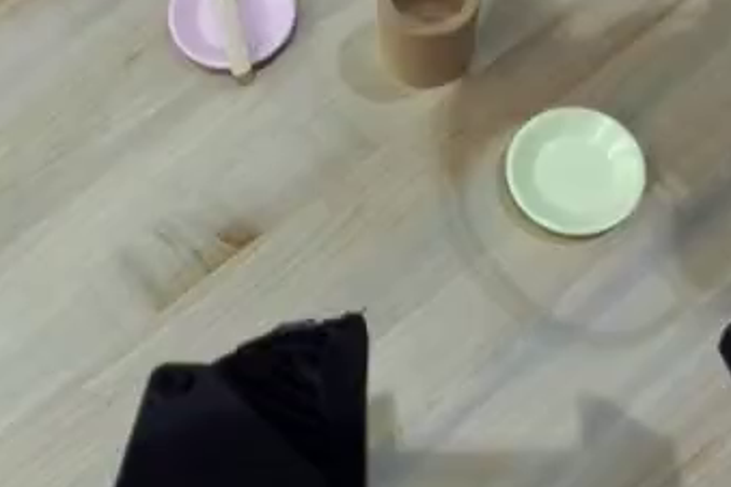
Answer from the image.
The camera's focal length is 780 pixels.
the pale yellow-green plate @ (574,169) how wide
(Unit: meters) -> 0.082
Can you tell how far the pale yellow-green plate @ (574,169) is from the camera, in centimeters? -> 46.1
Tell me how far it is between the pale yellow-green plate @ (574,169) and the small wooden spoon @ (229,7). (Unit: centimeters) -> 23.4
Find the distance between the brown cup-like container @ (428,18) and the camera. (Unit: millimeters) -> 466
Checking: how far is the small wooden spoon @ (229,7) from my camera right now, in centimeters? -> 48.9
